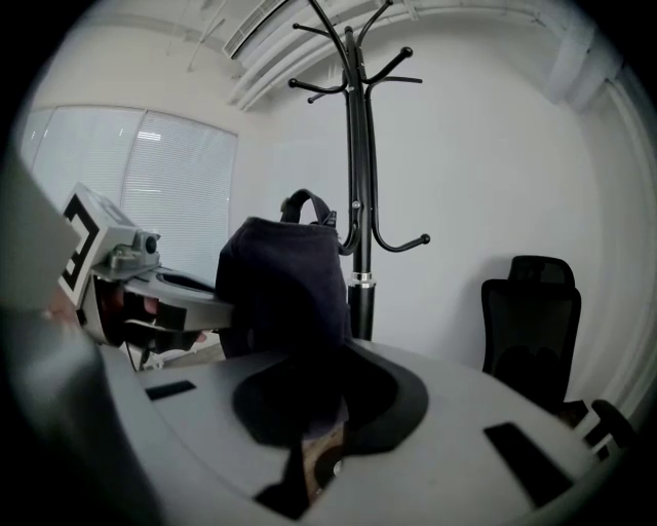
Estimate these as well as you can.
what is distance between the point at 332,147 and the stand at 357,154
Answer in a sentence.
They're about 99.3 cm apart.
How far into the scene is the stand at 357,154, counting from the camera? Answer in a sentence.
The camera is 23.0 cm from the stand at 357,154.
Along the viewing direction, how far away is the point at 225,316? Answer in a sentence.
I'd say 10.8 cm.
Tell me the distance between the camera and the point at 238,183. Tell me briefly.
Roughly 149.2 cm from the viewpoint.
